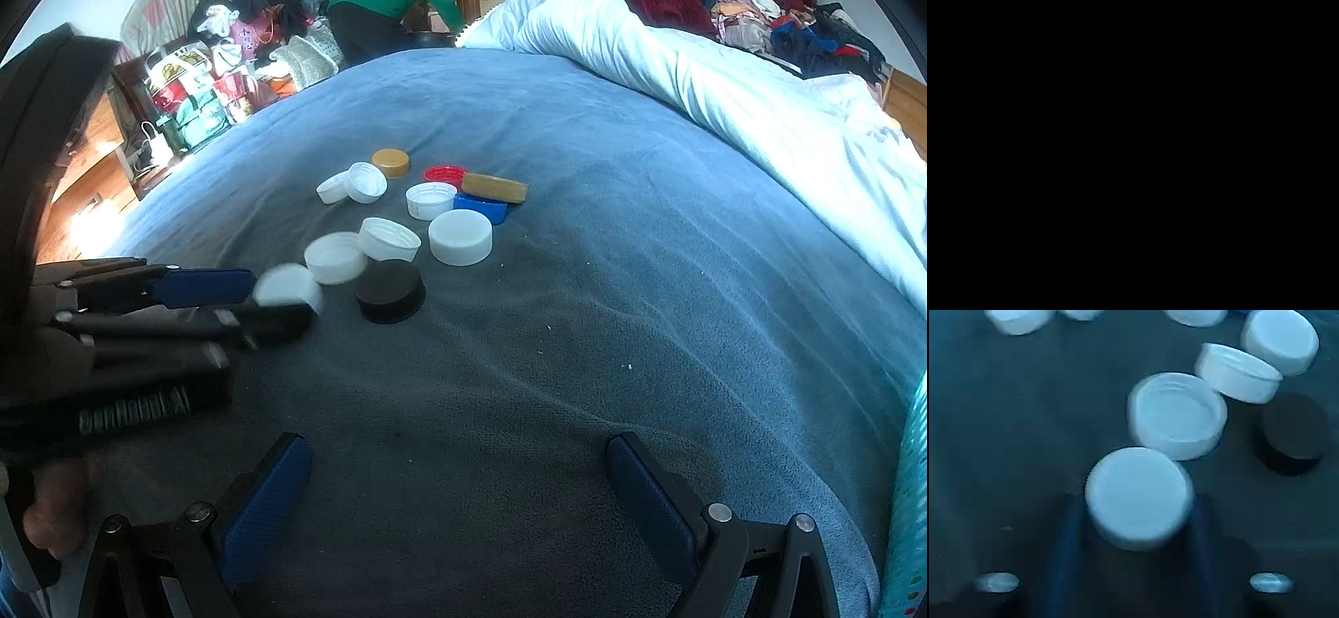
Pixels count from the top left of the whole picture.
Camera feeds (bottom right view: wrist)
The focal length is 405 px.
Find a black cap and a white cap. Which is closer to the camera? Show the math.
Black cap: at (1294, 431), depth ≈ 14.0 cm
White cap: at (1138, 494), depth ≈ 11.7 cm
Depths: 11.7 < 14.0
Closer: white cap
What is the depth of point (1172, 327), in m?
0.18
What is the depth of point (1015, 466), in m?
0.14
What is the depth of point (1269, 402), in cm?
14.9
